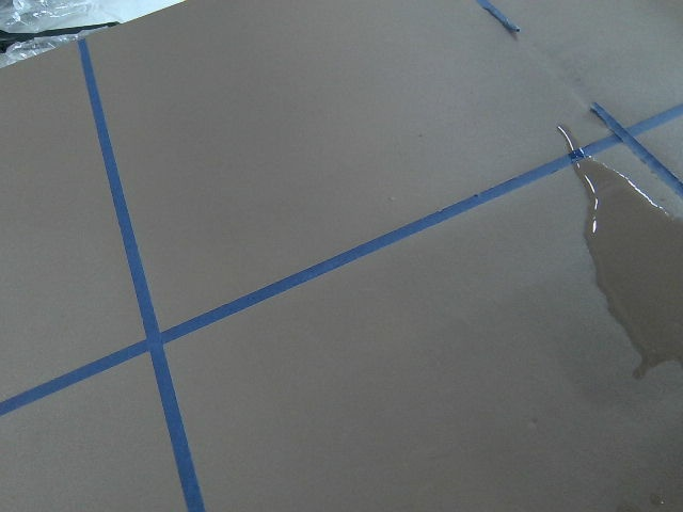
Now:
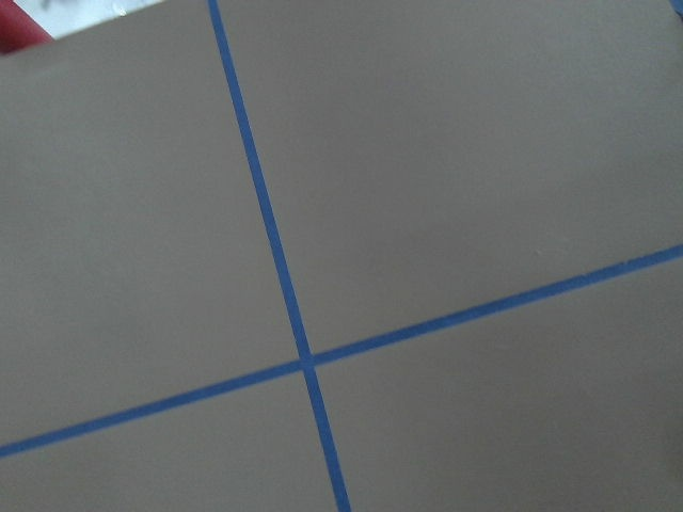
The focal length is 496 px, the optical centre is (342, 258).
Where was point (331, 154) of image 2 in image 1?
[187, 149]
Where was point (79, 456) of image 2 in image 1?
out of view
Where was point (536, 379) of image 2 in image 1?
[405, 315]
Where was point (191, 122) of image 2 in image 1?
[54, 144]
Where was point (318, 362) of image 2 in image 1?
[167, 338]
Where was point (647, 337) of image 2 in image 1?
[513, 256]
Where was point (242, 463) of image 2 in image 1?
[71, 468]
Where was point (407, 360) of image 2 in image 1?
[265, 320]
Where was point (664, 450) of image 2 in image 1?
[557, 365]
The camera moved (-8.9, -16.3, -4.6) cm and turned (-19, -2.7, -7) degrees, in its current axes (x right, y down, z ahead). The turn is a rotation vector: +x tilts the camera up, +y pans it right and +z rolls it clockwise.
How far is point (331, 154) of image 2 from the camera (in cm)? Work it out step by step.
Match in image 1: (187, 149)
Lens distortion: small
With the camera's turn undone = (187, 149) rotated by (19, 2.7, 7) degrees = (219, -62)
Parallax in y = -62 - 154 = -216 px
Pixels from centre = -62 - 258 = -320 px
Depth = (focal length * move down - pixels from centre * move ahead) / parallax = (496 * (-16.3) - (-320) * (-4.6)) / (-216) = (-8084.8 - 1472) / (-216) = -9556.8 / (-216) = 44.2 cm
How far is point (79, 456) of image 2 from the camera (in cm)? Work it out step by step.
Match in image 1: out of view, so can't triangulate
Estimated depth ≈ 41.7 cm
